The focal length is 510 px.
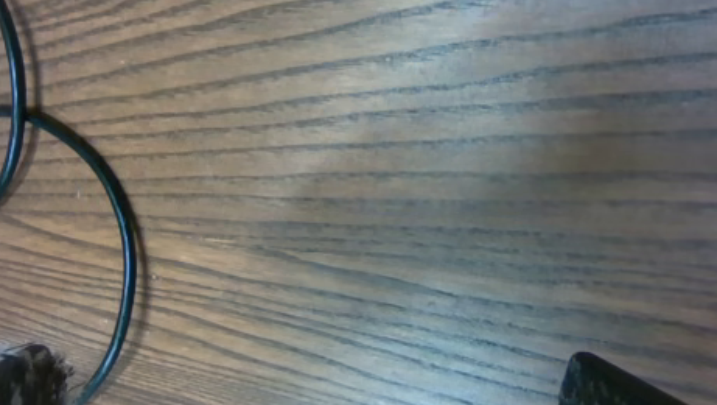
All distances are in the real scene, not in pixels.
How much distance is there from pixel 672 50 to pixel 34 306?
26.0 centimetres

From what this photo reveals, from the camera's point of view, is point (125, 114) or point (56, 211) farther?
point (56, 211)

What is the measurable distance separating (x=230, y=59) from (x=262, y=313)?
0.090 m

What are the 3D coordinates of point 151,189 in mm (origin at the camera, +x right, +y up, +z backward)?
(-78, 5, -184)

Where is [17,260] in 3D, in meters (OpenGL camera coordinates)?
(-0.156, -0.027, -0.219)

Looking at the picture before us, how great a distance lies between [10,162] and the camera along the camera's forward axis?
197 mm

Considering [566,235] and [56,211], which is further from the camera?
[56,211]

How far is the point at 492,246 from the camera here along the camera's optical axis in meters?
0.149

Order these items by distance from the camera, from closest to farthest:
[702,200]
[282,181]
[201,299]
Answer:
[702,200], [282,181], [201,299]

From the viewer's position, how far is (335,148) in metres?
0.157

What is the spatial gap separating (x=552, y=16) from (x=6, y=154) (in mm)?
207

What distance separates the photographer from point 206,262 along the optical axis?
18.4 cm

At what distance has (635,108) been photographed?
5.09 inches

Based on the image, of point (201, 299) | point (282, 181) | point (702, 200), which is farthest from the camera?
point (201, 299)

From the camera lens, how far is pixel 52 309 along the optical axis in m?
0.220

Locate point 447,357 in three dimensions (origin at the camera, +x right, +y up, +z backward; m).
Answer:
(0.028, -0.049, -0.163)

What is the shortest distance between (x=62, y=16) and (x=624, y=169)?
0.634 feet

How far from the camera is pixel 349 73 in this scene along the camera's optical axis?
0.150 m

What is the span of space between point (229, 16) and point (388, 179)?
7.3 cm

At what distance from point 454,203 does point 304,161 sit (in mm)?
49

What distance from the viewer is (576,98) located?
133 millimetres

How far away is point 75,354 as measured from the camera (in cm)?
22.2

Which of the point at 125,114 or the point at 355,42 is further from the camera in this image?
the point at 125,114
